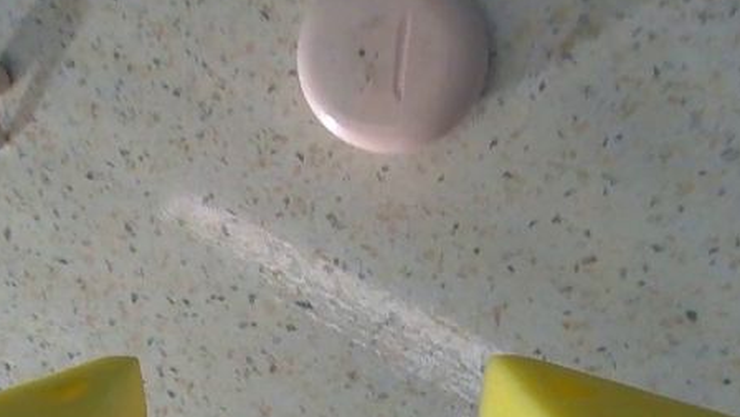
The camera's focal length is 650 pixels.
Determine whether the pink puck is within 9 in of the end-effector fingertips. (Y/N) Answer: Y
